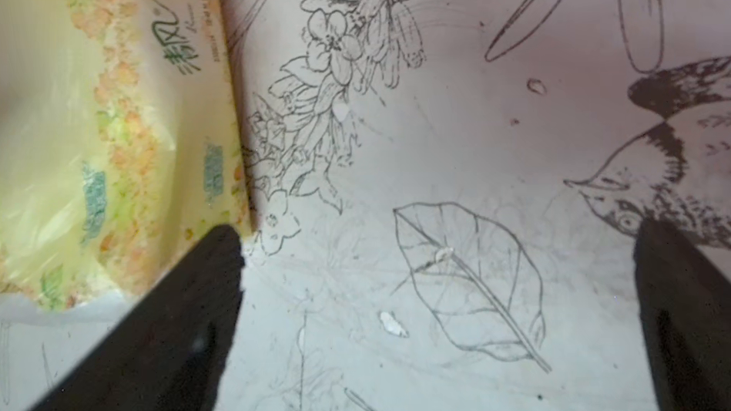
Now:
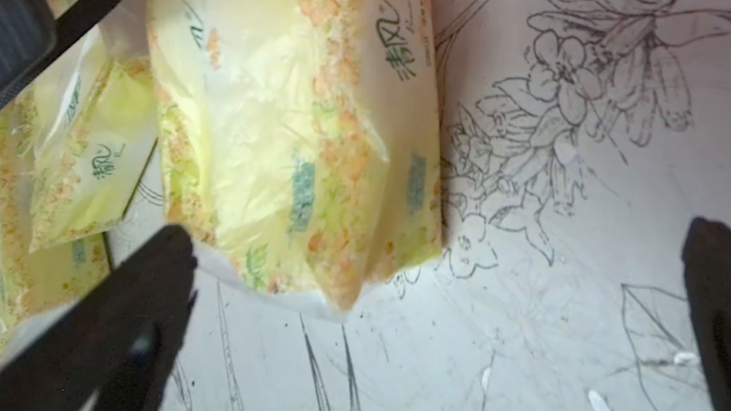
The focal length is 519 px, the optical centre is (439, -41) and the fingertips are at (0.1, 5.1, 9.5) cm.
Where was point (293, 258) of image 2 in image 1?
[87, 265]
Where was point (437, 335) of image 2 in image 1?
[257, 317]
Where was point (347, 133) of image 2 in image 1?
[133, 133]
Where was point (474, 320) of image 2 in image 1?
[286, 289]
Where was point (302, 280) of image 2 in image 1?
[98, 283]
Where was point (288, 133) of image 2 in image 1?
[76, 148]
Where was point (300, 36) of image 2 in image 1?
[77, 50]
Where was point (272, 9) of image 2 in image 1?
[47, 31]
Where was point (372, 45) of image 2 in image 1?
[149, 46]
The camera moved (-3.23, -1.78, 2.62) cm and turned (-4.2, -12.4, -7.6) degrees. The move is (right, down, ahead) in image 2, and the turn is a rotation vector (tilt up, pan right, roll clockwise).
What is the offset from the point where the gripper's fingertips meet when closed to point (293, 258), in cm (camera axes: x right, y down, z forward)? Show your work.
In image 1: (87, 265)
Lens distortion: small
Without the rotation = (87, 265) rotated by (4.2, 12.4, 7.6) degrees = (212, 150)
Shift in y = 150 - 258 = -108 px
Pixels from centre = 150 - (-41) = 191 px
Depth = (focal length · move down - pixels from centre · move ahead) / shift = (519 · (-1.78) - 191 · 2.62) / (-108) = (-923.82 - 500.42) / (-108) = -1424.24 / (-108) = 13.2 cm
Right of the camera ≈ -3.7 cm
Down from the camera ≈ 7.1 cm
Offset = (right, down, depth) - fingertips = (-3.7, 7.1, 13.2) - (0.1, 5.1, 9.5) = (-3.8, 2.0, 3.7) cm
Between the fingers? no
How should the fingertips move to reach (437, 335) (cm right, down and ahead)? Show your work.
In image 1: (257, 317)
Lens distortion: small
Without the rotation = (257, 317) rotated by (4.2, 12.4, 7.6) degrees = (343, 229)
Shift in y = 229 - 335 = -106 px
Pixels from centre = 229 - (-41) = 270 px
Depth = (focal length · move down - pixels from centre · move ahead) / shift = (519 · (-1.78) - 270 · 2.62) / (-106) = (-923.82 - 707.4) / (-106) = -1631.22 / (-106) = 15.4 cm
Right of the camera ≈ -0.1 cm
Down from the camera ≈ 10.4 cm
Offset = (right, down, depth) - fingertips = (-0.1, 10.4, 15.4) - (0.1, 5.1, 9.5) = (-0.2, 5.3, 5.9) cm
Between the fingers? no
